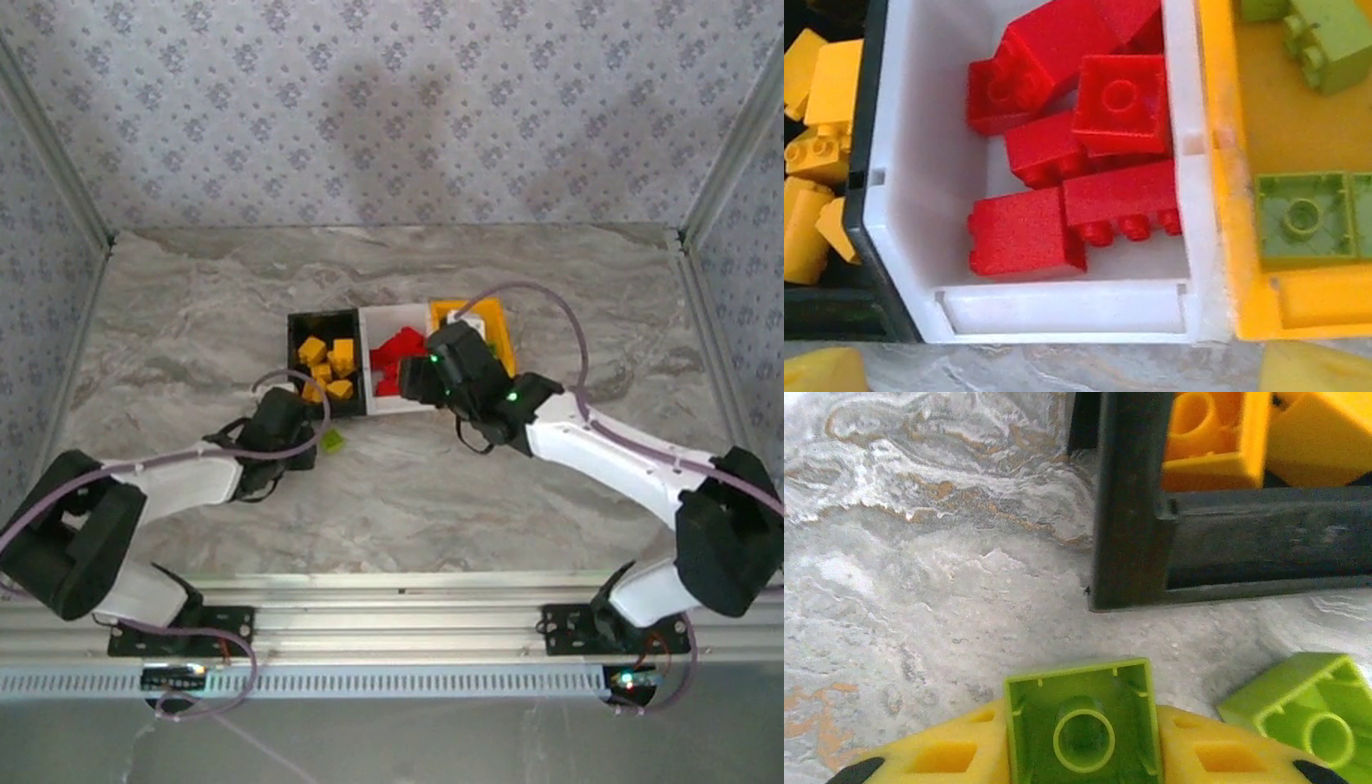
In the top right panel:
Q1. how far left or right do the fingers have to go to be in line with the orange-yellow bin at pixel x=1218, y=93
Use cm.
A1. right: 4.9

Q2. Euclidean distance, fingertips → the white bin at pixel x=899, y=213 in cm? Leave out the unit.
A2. 13.0

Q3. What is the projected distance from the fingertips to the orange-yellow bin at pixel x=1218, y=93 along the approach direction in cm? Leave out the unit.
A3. 9.7

